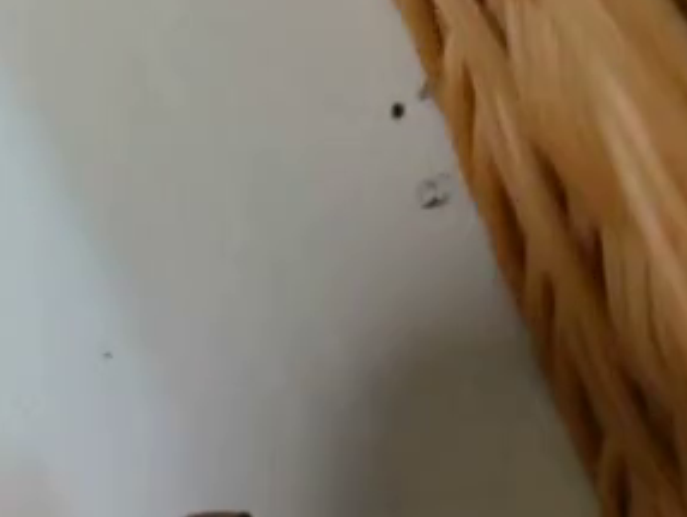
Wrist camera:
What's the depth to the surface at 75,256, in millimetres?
147 millimetres.
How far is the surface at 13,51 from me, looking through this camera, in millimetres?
144 millimetres.
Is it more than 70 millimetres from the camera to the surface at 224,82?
Yes.
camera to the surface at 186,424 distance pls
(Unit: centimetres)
15.4 centimetres.
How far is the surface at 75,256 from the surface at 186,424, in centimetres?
2.1 centimetres.
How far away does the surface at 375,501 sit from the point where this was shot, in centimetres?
16.7 centimetres.
